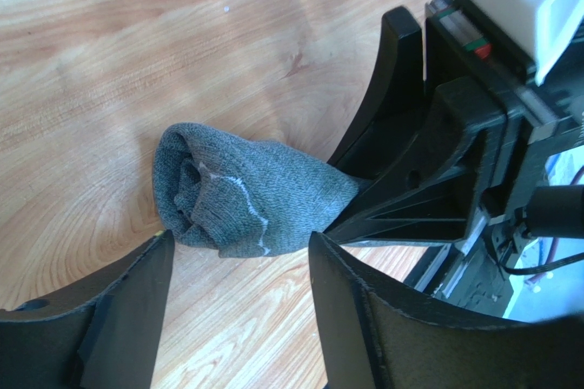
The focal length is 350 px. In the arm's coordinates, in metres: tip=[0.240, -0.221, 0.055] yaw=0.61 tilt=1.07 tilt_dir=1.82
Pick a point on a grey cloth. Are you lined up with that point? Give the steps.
Grey cloth: at (249, 193)
Spot straight below the gripper: (234, 241)
Gap right in the picture ≈ 0.003 m
Gap up in the picture ≈ 0.022 m
Picture right, in the arm's axes = (cos(yaw), sin(yaw)) = (cos(0.61), sin(0.61)) = (0.820, 0.573)
Picture up, in the arm's axes = (-sin(yaw), cos(yaw)) = (-0.573, 0.820)
Move = gap right · picture right + gap up · picture up = 0.003 · (0.820, 0.573) + 0.022 · (-0.573, 0.820) = (-0.010, 0.020) m
New position = tip + move = (0.240, -0.221) + (-0.010, 0.020) = (0.230, -0.201) m
Distance to move = √((-0.010)² + 0.020²) = 0.022 m
Lined up (within 0.02 m)? 0.022 ≥ 0.02, so no
